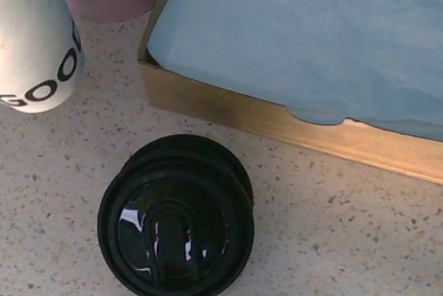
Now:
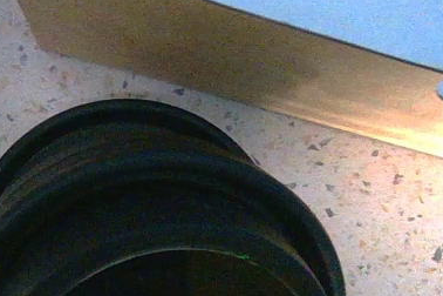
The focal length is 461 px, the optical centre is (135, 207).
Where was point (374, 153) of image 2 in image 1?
[300, 152]
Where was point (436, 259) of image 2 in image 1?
[330, 202]
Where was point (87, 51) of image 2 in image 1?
[169, 105]
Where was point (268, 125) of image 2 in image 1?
[250, 139]
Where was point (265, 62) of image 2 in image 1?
[234, 106]
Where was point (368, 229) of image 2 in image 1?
[296, 187]
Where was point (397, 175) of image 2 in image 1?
[312, 163]
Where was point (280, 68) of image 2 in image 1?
[240, 108]
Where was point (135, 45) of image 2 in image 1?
[188, 101]
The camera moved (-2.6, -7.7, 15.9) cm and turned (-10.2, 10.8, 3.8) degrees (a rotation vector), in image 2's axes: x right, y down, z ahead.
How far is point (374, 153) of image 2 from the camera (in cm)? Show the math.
In image 1: (300, 152)
Lens distortion: small
Without the rotation = (300, 152) rotated by (10.2, -10.8, -3.8) degrees = (205, 63)
Shift in x = 205 - 374 = -169 px
Pixels from centre = 205 - 135 = 70 px
Depth = (focal length · move right - pixels from centre · move ahead) / shift = (461 · (-2.6) - 70 · 15.9) / (-169) = (-1198.6 - 1113) / (-169) = -2311.6 / (-169) = 13.7 cm
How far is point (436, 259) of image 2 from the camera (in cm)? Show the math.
In image 1: (330, 202)
Lens distortion: small
Without the rotation = (330, 202) rotated by (10.2, -10.8, -3.8) degrees = (233, 112)
Shift in x = 233 - 436 = -203 px
Pixels from centre = 233 - 135 = 98 px
Depth = (focal length · move right - pixels from centre · move ahead) / shift = (461 · (-2.6) - 98 · 15.9) / (-203) = (-1198.6 - 1558.2) / (-203) = -2756.8 / (-203) = 13.6 cm
